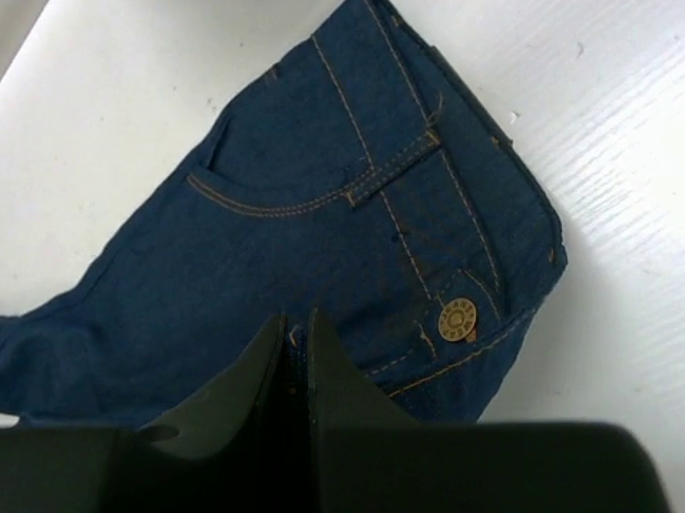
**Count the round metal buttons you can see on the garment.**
One

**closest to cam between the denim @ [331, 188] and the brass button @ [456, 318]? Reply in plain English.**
The brass button is closer to the camera.

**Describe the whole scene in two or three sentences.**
A dark blue denim garment with orange-brown stitching and a round metal button lies folded on a whitish surface. The dark jaws of a gripper come in from the bottom edge of the picture, over part of the fabric.

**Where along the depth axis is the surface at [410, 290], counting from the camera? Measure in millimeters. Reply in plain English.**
I'd say 286 millimeters.

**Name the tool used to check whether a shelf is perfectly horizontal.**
A spirit level

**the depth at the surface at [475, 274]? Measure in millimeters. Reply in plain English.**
It's 267 millimeters away.

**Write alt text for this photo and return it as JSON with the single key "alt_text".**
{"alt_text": "A dark gripper reaches over a folded piece of dark blue denim clothing on a pale surface."}

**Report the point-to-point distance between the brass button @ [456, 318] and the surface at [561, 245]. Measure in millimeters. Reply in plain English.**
Somewhere around 57 millimeters.

